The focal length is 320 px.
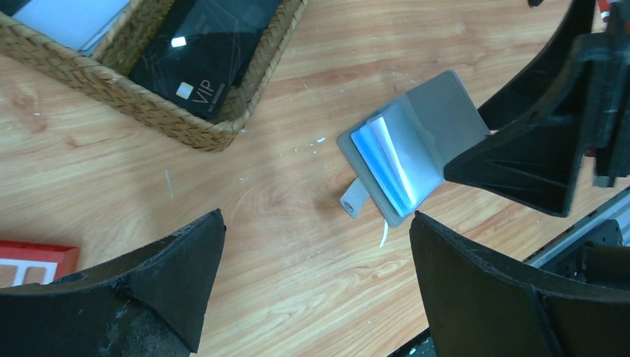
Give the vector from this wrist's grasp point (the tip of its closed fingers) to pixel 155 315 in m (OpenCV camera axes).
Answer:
(-0.043, 0.018, -0.064)

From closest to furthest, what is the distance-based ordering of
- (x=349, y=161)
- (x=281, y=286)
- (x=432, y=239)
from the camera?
(x=432, y=239)
(x=281, y=286)
(x=349, y=161)

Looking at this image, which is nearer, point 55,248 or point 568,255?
point 55,248

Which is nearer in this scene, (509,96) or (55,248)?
(55,248)

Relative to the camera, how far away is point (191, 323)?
0.11m

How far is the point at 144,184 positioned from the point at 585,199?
56.5 cm

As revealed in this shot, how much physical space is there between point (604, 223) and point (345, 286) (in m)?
0.44

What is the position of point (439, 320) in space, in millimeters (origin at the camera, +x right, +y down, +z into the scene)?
(42, 49, 112)

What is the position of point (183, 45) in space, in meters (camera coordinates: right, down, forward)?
(-0.103, -0.102, 0.239)

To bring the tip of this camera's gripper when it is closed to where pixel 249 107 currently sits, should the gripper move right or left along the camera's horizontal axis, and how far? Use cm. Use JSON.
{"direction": "left", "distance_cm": 4.4}

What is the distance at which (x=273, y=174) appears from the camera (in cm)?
27.2

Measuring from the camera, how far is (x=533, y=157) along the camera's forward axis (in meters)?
0.19

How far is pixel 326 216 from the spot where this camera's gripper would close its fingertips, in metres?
0.14

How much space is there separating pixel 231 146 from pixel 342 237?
4.95 inches

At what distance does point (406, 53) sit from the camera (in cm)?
34.6

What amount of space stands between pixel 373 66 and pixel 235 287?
0.804 feet

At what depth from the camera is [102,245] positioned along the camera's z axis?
0.711 feet

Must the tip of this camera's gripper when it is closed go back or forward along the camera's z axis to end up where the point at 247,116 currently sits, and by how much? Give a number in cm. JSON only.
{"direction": "forward", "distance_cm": 5.4}

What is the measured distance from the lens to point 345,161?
0.991 ft

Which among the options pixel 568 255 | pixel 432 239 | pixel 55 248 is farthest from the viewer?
pixel 568 255

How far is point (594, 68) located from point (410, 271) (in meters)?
0.23

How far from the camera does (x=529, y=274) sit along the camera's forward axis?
0.264ft

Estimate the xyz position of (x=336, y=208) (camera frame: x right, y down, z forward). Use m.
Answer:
(0.014, 0.025, 0.294)

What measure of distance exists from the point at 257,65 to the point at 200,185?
0.11 meters

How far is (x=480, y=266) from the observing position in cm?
8.7

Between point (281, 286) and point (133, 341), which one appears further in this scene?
point (281, 286)

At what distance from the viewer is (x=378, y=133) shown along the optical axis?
11.52 inches
